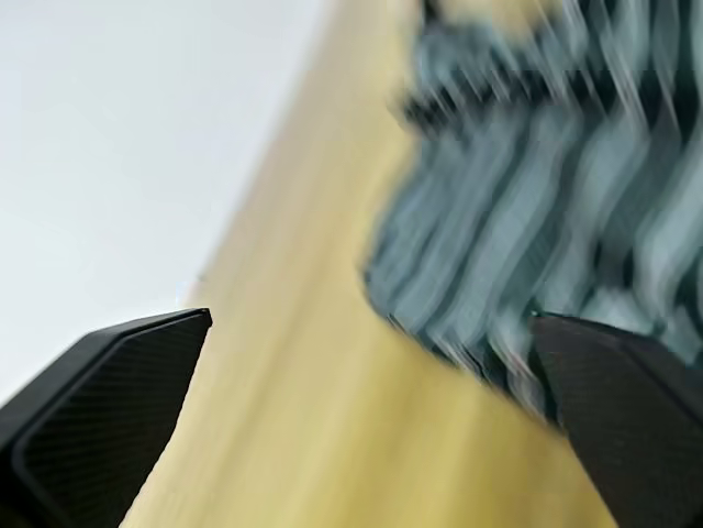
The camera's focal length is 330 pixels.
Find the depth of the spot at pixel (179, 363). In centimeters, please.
8.3 cm
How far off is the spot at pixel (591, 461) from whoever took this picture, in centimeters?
7.2 cm
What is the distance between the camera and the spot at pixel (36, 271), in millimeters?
573 mm
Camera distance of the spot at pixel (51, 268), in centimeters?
58.5 cm
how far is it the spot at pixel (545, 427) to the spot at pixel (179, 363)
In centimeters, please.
16.0 cm
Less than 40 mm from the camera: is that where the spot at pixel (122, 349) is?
Nope
